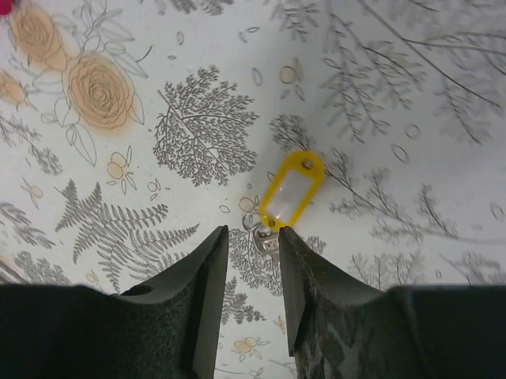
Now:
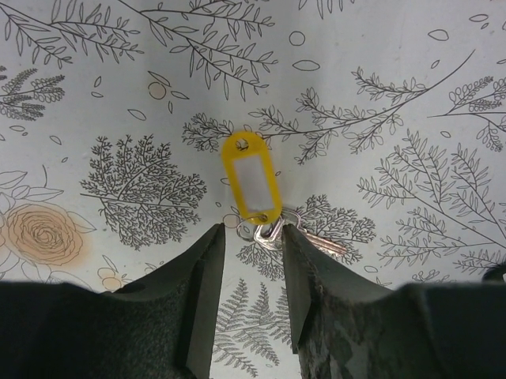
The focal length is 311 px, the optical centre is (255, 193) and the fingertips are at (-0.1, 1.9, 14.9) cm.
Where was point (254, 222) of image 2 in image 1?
[262, 220]
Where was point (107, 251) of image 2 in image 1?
[136, 146]
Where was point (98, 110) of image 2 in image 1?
[233, 47]
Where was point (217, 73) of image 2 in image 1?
[339, 104]
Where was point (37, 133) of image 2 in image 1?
[171, 21]
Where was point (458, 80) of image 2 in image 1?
[477, 249]
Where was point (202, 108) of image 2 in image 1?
[305, 116]
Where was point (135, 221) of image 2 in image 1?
[178, 145]
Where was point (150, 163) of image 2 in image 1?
[231, 117]
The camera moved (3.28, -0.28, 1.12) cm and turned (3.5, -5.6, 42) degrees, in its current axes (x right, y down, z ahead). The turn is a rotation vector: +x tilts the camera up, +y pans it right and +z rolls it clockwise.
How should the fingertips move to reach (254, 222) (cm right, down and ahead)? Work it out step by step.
Same point in image 1: (262, 220)
Lens distortion: small
Corrected for the turn = (262, 220) rotated by (-3.5, 5.6, -42) degrees = (313, 215)
Parallax in x = 313 − 254 = 59 px
Pixels from centre = 313 − 255 = 58 px
Depth = (focal length × move right − pixels from centre × move ahead) ÷ parallax = (311 × 3.28 − 58 × 1.12) ÷ 59 = (1020.08 − 64.96) ÷ 59 = 955.12 ÷ 59 = 16.2 cm
Right of the camera = (x − centre x) × depth ÷ focal length = (254 − 255) × 16.2 ÷ 311 = -0.1 cm
Down from the camera = (y − centre y) × depth ÷ focal length = (222 − 193) × 16.2 ÷ 311 = 1.5 cm
Offset = (right, down, depth) − fingertips = (-0.1, 1.5, 16.2) − (-0.1, 1.9, 14.9) = (0.0, -0.4, 1.3) cm
Would the fingertips close on that exact spot? maybe
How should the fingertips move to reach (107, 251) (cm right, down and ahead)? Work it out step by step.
Same point in image 1: (136, 146)
Lens distortion: small
Corrected for the turn = (136, 146) rotated by (-3.5, 5.6, -42) degrees = (173, 243)
Parallax in x = 173 − 107 = 66 px
Pixels from centre = 173 − 255 = -82 px
Depth = (focal length × move right − pixels from centre × move ahead) ÷ parallax = (311 × 3.28 − (-82) × 1.12) ÷ 66 = (1020.08 − (-91.84)) ÷ 66 = 1111.92 ÷ 66 = 16.8 cm
Right of the camera = (x − centre x) × depth ÷ focal length = (107 − 255) × 16.8 ÷ 311 = -8.0 cm
Down from the camera = (y − centre y) × depth ÷ focal length = (251 − 193) × 16.8 ÷ 311 = 3.1 cm
Offset = (right, down, depth) − fingertips = (-8.0, 3.1, 16.8) − (-0.1, 1.9, 14.9) = (-7.9, 1.2, 1.9) cm
Would the fingertips close on that exact spot? no
